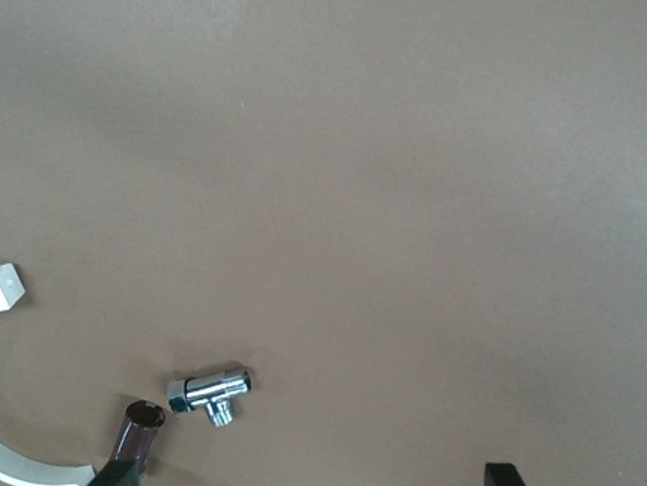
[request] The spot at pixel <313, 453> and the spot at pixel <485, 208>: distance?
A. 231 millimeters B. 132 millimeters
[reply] A. 231 millimeters
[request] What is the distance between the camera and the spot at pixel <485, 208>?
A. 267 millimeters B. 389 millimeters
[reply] B. 389 millimeters
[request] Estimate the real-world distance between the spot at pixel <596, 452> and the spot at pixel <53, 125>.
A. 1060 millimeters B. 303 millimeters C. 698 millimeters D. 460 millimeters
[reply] D. 460 millimeters
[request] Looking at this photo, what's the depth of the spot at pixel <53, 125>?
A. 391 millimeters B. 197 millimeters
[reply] A. 391 millimeters
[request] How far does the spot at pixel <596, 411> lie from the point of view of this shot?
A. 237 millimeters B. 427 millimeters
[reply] B. 427 millimeters
